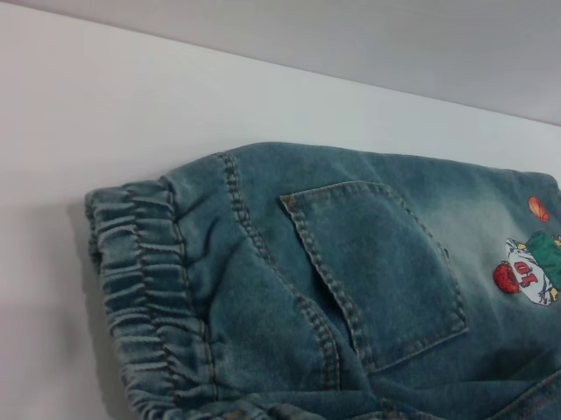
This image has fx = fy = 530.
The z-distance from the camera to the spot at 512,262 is 0.434 m.
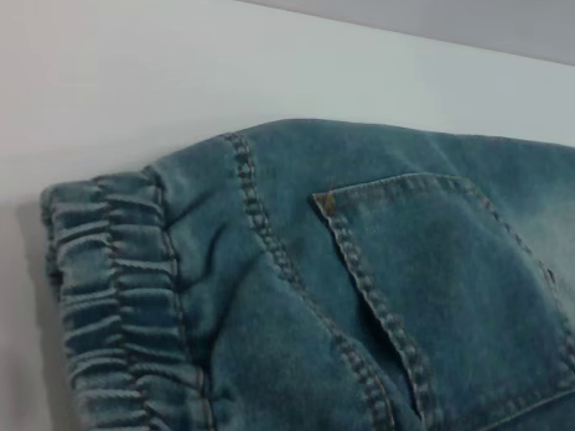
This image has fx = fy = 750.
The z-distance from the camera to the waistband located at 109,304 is 0.252 m.
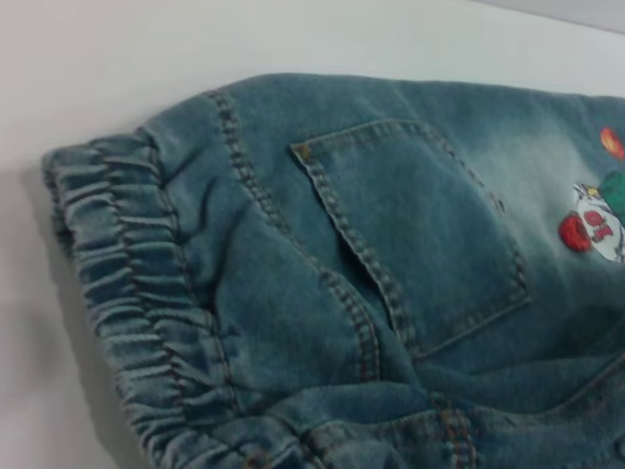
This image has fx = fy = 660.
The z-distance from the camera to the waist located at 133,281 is 0.246 m.
